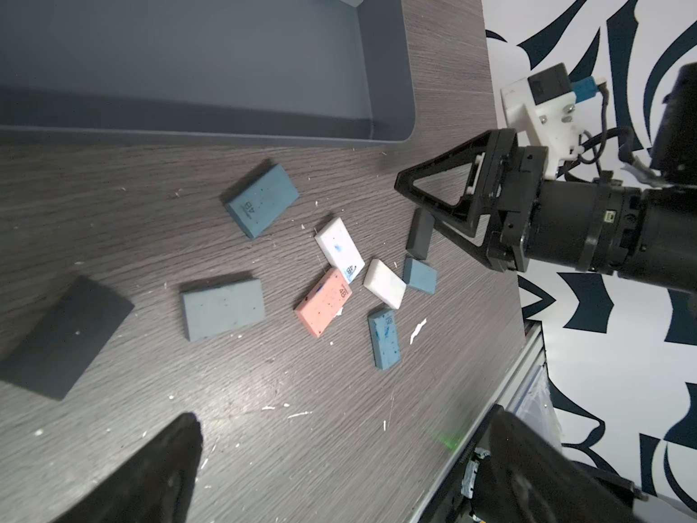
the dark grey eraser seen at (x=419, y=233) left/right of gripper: Right.
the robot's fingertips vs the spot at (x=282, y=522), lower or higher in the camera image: Higher.
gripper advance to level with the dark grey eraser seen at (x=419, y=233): 9.1 inches.
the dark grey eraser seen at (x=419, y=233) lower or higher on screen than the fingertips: Higher.
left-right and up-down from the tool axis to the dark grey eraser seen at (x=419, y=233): 3.3 inches right, 1.2 inches down.
